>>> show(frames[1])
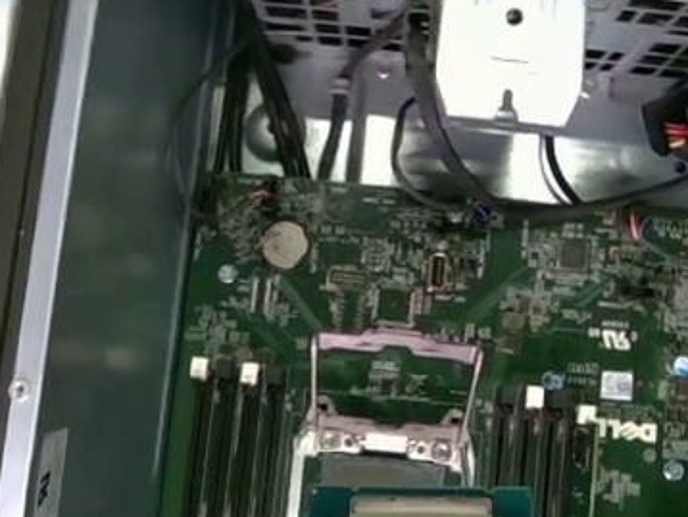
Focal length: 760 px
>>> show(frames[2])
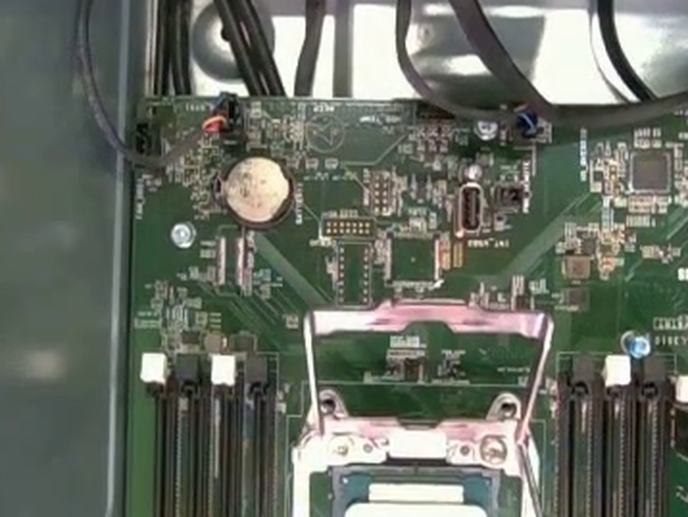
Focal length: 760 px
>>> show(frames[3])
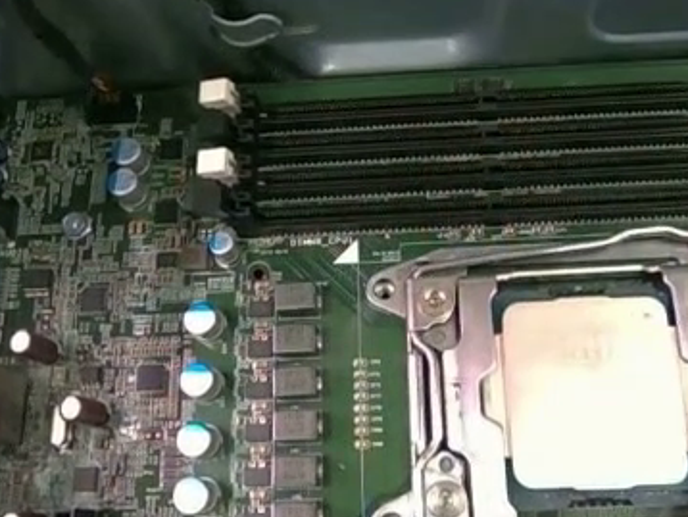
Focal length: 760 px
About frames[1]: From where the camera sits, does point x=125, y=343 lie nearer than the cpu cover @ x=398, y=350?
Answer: yep
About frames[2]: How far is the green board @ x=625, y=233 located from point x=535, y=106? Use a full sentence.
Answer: As the crow flies, the green board @ x=625, y=233 to point x=535, y=106 is 5.5 centimetres.
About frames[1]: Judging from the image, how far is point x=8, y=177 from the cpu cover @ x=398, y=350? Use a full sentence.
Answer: The 3D distance between point x=8, y=177 and the cpu cover @ x=398, y=350 comes to 18.2 centimetres.
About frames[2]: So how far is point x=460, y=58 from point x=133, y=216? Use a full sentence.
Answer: The vector from point x=460, y=58 to point x=133, y=216 has a length of 11.8 centimetres.
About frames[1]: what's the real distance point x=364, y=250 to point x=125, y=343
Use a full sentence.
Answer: From point x=364, y=250 to point x=125, y=343 it is 11.0 centimetres.
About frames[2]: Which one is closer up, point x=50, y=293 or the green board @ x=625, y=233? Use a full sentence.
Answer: Looking at point x=50, y=293 and the green board @ x=625, y=233, the camera sits closer to point x=50, y=293.
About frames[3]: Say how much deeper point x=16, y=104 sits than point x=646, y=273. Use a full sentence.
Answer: How much farther point x=16, y=104 is than point x=646, y=273 from the camera: 4.0 centimetres.
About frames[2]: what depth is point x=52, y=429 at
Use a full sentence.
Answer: Point x=52, y=429 appears at a camera distance of 19.5 centimetres.
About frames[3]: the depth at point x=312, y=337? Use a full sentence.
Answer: Looking through the camera, point x=312, y=337 is about 18.3 centimetres away.
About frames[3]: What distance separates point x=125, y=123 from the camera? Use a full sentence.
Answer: Relative to the camera, point x=125, y=123 sits at a depth of 21.5 centimetres.
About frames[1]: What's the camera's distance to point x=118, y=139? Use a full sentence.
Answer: From where the picture was taken, point x=118, y=139 is about 22.2 centimetres away.
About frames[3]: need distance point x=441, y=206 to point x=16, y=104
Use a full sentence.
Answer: Between point x=441, y=206 and point x=16, y=104, the distance is 12.5 centimetres.
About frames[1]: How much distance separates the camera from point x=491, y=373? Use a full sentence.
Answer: The picture puts point x=491, y=373 at a depth of 31.8 centimetres.
